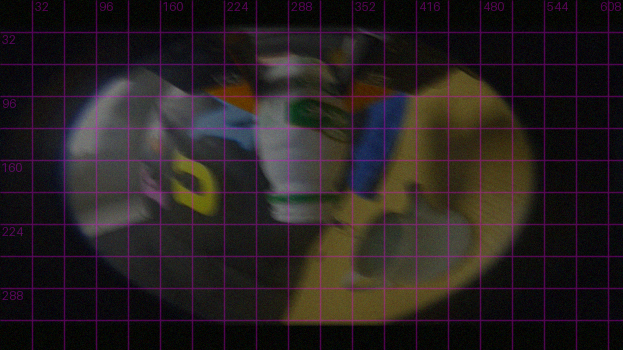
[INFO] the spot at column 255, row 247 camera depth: 45.1 centimetres
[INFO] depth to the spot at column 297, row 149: 7.5 centimetres
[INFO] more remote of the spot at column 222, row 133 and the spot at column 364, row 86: The spot at column 222, row 133
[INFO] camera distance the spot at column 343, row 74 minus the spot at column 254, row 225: -37.8 centimetres
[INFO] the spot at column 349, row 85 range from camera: 8.8 centimetres
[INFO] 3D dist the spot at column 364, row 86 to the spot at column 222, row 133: 55.2 centimetres
